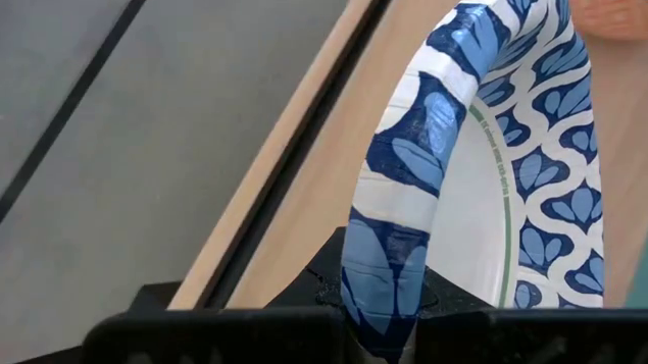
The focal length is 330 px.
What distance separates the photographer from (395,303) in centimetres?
5.8

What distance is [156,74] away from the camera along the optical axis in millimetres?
1426

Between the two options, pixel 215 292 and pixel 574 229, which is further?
pixel 215 292

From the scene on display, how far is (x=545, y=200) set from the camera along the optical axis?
0.168m

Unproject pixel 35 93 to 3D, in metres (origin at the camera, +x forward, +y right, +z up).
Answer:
(1.516, -1.328, 0.408)

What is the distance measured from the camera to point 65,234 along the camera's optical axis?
1.308 meters

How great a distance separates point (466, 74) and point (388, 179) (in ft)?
0.103

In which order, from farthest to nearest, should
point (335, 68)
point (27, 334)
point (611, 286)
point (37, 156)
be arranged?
point (37, 156), point (27, 334), point (335, 68), point (611, 286)

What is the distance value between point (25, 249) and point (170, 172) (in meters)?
0.681

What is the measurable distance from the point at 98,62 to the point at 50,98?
0.270m

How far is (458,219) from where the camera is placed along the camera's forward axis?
159 mm

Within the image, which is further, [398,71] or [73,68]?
[73,68]

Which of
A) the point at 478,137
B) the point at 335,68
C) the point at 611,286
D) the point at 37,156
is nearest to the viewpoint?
the point at 478,137

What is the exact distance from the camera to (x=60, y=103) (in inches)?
58.18

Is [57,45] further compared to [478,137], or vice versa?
[57,45]

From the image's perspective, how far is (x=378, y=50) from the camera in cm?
23.9

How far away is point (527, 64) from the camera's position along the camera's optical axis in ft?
0.443

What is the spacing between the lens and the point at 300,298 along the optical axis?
0.061 m

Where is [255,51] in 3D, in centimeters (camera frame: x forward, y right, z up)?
(137.0, -28.3, 54.0)

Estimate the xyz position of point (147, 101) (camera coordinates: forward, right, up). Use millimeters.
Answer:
(1398, -748, 341)

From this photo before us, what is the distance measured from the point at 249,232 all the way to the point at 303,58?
1.221m

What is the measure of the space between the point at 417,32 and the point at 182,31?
1515 mm

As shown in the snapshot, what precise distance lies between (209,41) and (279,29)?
0.309 meters
